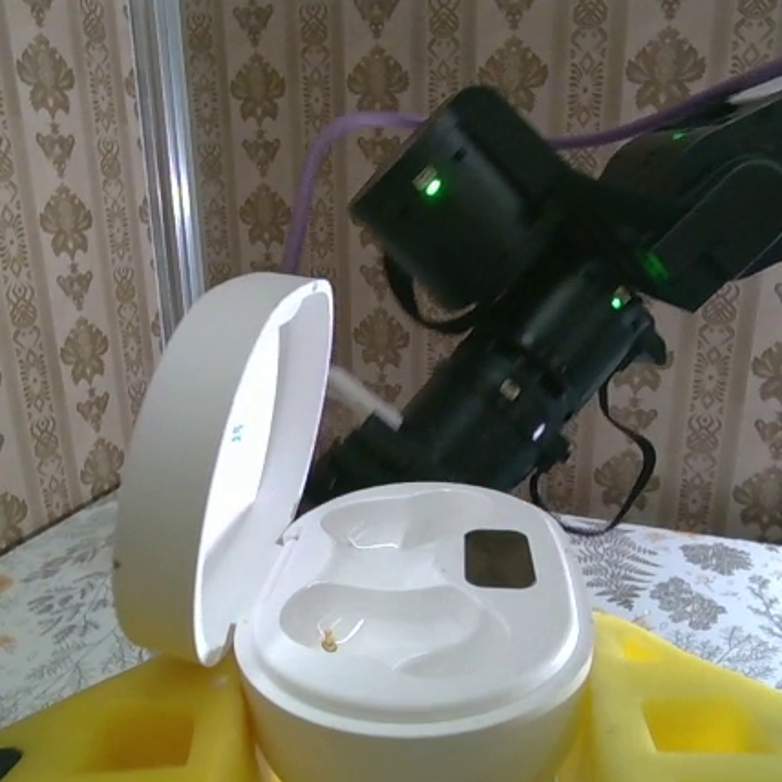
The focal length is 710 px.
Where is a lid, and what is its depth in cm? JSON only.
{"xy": [211, 466], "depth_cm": 6.8}
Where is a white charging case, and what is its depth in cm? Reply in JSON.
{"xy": [430, 665], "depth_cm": 6.9}
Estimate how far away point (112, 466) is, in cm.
81.6
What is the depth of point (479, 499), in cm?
10.0
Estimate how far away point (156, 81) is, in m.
0.785
